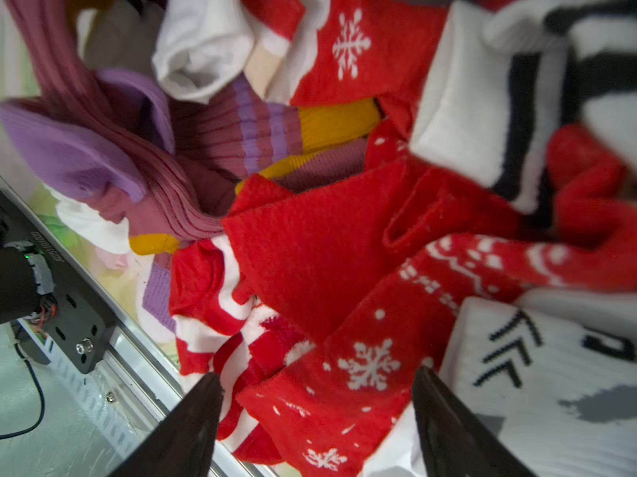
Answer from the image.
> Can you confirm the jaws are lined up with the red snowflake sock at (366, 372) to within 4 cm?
Yes
